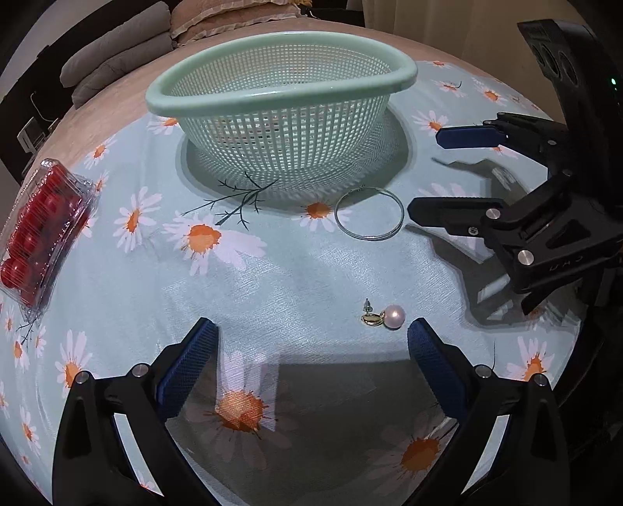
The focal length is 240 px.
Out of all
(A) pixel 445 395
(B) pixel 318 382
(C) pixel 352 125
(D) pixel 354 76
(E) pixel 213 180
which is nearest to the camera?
(A) pixel 445 395

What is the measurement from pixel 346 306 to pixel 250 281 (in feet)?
0.17

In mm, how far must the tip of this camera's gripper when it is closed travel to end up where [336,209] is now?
68

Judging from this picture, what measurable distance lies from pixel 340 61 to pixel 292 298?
0.24m

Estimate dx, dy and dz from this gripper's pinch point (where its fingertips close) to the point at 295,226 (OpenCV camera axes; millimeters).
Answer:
(-9, -51, 13)

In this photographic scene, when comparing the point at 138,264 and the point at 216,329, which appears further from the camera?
the point at 138,264

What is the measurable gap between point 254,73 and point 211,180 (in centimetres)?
15.7

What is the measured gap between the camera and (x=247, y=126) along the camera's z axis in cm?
10.7

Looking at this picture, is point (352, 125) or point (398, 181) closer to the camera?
point (352, 125)

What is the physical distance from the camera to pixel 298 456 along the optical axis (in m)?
0.08

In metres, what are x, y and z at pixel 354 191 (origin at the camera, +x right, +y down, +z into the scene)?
(0.029, -0.042, 0.158)

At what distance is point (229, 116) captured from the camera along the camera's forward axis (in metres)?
0.10

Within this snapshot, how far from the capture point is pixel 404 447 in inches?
3.32

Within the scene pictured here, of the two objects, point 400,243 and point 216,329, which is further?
point 400,243

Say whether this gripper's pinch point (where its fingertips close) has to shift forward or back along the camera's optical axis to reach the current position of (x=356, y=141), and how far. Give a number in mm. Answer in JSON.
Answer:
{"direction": "forward", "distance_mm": 23}

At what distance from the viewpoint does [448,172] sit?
16.9cm

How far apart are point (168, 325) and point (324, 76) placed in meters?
0.27

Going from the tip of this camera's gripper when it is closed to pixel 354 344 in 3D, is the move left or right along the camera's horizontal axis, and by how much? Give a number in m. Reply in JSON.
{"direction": "right", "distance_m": 0.021}

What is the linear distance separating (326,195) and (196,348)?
4.71 inches

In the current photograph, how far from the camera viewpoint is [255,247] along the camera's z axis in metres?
0.13

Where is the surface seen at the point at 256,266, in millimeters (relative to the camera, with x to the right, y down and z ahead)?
(-30, 7, 128)

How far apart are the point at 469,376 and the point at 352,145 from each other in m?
0.16

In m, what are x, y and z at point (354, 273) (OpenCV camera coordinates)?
(0.023, 0.010, 0.127)

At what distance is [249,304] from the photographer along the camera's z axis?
0.12 metres

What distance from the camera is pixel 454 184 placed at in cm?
16.0

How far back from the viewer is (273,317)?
0.12 meters

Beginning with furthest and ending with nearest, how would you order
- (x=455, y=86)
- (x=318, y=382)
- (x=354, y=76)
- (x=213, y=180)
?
(x=455, y=86) > (x=354, y=76) > (x=213, y=180) > (x=318, y=382)
